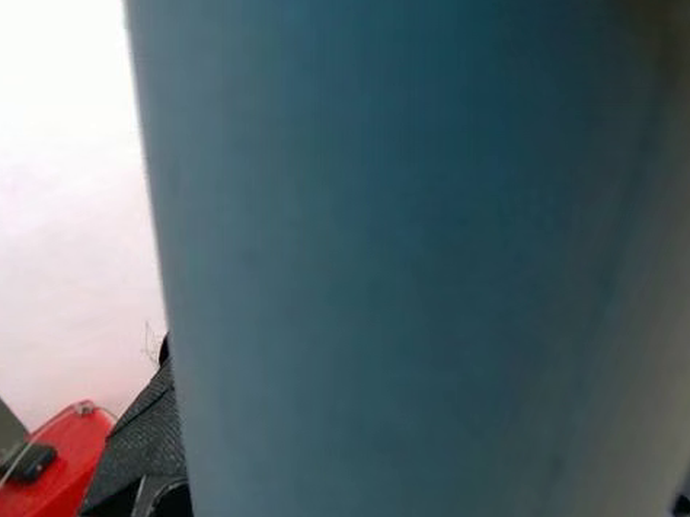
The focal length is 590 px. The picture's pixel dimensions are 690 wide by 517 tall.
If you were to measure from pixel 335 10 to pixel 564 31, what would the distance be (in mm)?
13

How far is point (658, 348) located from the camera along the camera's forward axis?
0.05 m

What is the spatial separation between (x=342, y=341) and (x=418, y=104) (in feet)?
0.06

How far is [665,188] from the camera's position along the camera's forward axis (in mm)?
39

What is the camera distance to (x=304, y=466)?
0.05m

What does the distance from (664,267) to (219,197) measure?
0.104 feet

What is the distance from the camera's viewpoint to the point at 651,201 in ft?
0.13

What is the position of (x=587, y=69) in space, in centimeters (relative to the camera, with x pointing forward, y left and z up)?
(3.4, -1.4, 1.1)

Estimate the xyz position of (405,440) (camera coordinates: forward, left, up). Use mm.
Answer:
(47, -5, -14)

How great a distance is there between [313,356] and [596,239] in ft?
0.07

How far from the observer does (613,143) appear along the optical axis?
3.7 centimetres

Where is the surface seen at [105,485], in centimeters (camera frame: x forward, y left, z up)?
(6.5, 2.7, -2.6)

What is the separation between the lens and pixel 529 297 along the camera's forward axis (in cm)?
4.0

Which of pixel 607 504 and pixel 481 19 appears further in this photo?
pixel 607 504

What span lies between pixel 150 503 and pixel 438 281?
0.04 metres

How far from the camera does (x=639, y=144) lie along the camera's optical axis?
37mm

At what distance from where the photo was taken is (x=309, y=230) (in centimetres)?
4.0

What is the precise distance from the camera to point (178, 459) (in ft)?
0.22

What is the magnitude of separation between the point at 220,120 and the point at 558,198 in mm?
22

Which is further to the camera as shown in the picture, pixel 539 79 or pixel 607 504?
pixel 607 504
